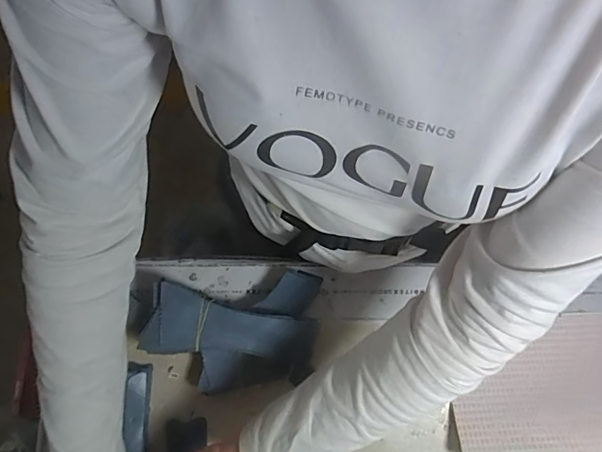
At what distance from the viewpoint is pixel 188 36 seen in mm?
217

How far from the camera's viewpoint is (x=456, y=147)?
0.23 meters

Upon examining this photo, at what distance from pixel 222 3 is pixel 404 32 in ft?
0.26

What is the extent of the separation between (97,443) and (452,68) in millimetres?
379

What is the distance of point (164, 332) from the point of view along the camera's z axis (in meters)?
0.45

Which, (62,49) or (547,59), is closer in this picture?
(547,59)

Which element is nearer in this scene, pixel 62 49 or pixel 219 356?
pixel 62 49

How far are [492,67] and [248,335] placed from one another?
339mm

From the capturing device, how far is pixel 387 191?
269 mm

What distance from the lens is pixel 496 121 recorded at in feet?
0.69

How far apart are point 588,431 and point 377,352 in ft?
0.87

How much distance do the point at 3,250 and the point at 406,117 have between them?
5.875 ft

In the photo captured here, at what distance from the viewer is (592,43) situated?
177mm

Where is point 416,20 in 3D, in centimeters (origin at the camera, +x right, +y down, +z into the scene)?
(4.7, -8.4, 18.7)

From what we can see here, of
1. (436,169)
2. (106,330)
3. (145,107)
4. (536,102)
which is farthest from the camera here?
(106,330)

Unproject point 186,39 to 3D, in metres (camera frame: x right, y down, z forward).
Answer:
(-0.055, -0.089, 0.219)

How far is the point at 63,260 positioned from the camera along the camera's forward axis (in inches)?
13.36

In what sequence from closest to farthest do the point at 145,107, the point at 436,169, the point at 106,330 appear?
the point at 436,169 < the point at 145,107 < the point at 106,330

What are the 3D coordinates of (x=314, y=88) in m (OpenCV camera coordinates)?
(0.007, -0.068, 0.227)

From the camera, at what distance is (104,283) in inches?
14.47

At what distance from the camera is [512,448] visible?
454 millimetres

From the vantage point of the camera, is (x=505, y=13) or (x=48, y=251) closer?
(x=505, y=13)

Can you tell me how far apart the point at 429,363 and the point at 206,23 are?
262 mm
